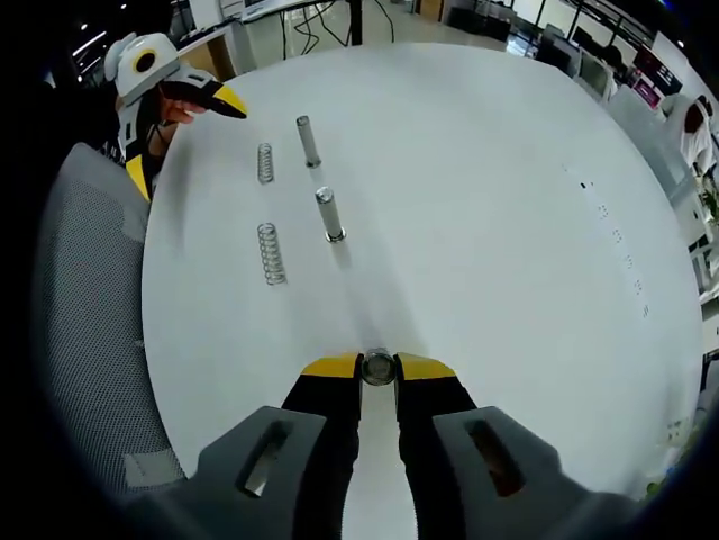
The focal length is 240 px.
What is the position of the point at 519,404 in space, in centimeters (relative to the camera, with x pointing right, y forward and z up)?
(12.4, 14.0, -11.9)

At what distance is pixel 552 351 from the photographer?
0.519 ft

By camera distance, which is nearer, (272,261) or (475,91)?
(272,261)

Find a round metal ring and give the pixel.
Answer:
[376, 367]

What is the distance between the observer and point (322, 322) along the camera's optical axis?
0.173 meters

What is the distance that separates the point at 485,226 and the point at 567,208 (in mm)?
159

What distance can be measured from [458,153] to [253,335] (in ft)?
0.958

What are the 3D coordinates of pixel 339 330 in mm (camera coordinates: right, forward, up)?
(-21, 170, -52)

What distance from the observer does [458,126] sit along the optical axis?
0.937ft

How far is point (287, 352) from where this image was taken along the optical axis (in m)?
0.162

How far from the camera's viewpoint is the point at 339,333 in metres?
0.169

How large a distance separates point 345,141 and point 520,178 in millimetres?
226

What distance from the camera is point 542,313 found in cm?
17.4

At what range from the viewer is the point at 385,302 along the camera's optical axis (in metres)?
0.180

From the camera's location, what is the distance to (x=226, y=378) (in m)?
0.149

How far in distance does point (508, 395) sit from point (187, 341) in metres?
0.277

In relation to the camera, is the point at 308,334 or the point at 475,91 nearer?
the point at 308,334

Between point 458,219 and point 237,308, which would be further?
point 458,219
